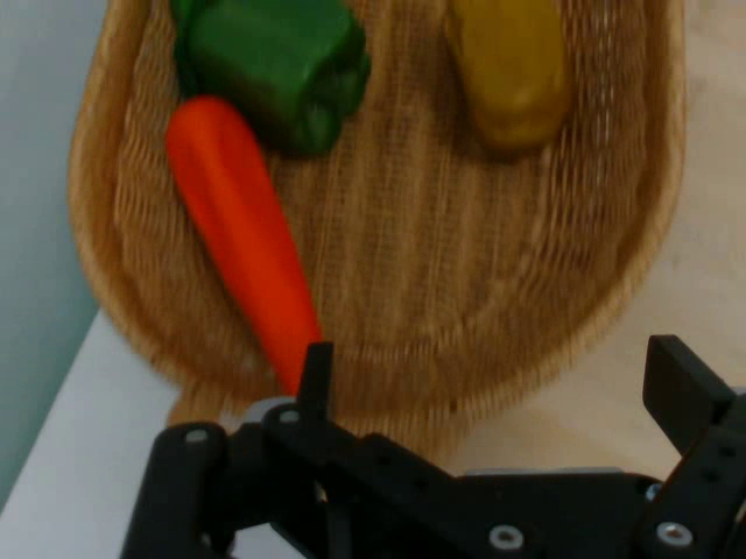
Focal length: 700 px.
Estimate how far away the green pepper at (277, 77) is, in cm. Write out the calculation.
True size ≈ 9.6 cm
Edges: (178, 77), (367, 77)
Apparent size = 367 - 178 = 189 px
Depth = focal length * true size / apparent size = 700 * 9.6 / 189 = 35.6 cm
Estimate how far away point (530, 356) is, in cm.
29.8
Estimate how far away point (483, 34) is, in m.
0.331
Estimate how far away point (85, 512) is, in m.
0.335
